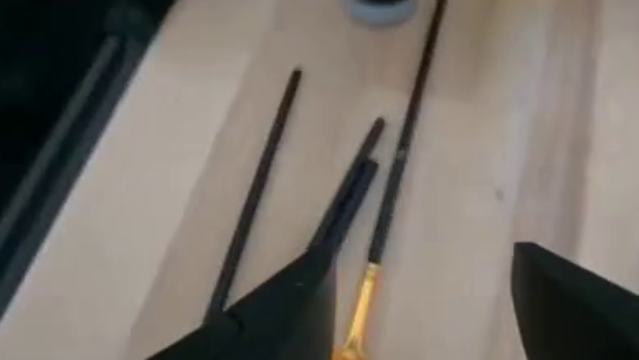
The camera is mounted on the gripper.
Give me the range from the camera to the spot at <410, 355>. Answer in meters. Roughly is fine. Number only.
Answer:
0.17
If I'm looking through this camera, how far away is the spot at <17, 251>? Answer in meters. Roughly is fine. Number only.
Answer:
0.19
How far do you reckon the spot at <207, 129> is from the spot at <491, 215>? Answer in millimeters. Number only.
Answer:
111
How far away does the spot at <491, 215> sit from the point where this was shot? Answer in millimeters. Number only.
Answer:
187
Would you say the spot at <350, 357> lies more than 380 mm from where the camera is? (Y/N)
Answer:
N
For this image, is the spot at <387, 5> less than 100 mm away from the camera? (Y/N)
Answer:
N
